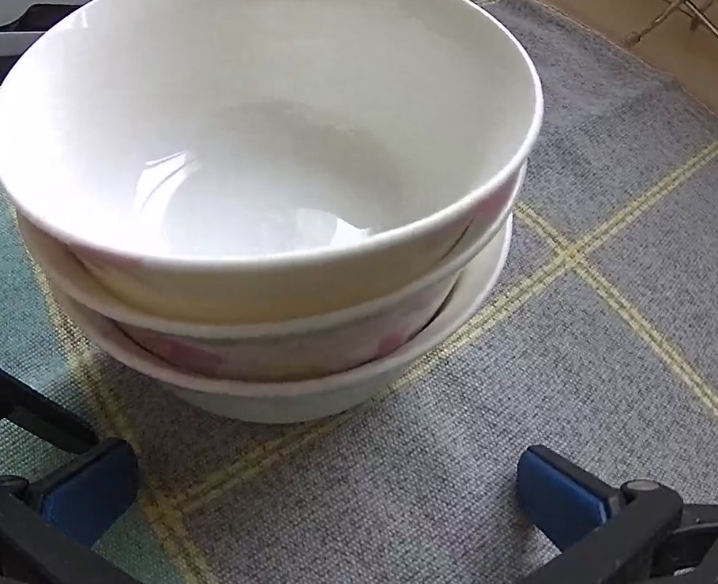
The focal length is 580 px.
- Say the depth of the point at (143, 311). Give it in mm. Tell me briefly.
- Close to 88 mm.
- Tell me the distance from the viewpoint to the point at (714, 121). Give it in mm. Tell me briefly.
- About 260 mm from the camera.
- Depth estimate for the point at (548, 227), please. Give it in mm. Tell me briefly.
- 203 mm or so.
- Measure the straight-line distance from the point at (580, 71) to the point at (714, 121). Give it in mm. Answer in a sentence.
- It's about 79 mm.
